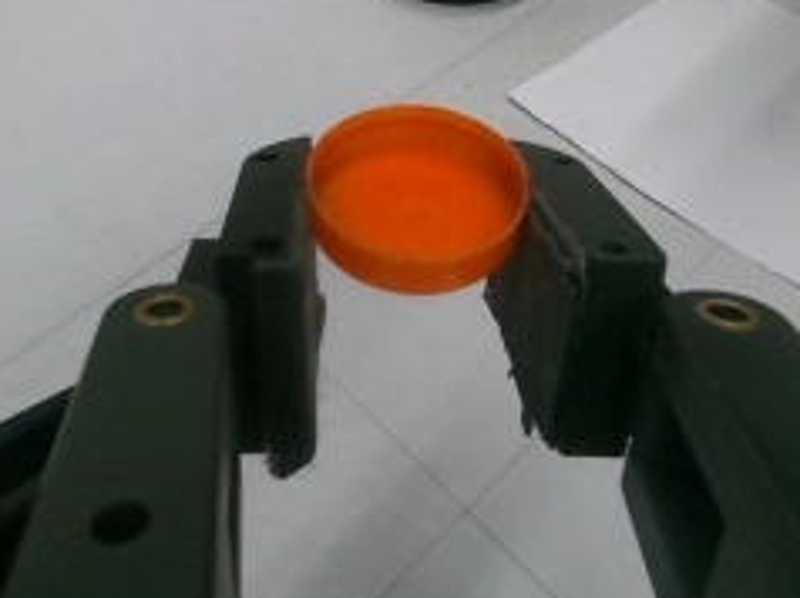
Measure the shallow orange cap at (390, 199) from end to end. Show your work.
Physical span ≈ 2.5 cm
Opposite edges: (310, 199), (526, 199)
Span in the image = 526 − 310 = 216 px
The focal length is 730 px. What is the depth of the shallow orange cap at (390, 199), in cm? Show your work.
Distance from the camera = focal length × physical span / span in the image = 730 × 2.5 / 216 = 8.4 cm
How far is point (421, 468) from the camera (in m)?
0.152
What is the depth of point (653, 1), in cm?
24.3
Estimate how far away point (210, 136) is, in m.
0.203
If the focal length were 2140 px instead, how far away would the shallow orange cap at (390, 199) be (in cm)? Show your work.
Distance from the camera = focal length × physical span / span in the image = 2140 × 2.5 / 216 = 24.8 cm
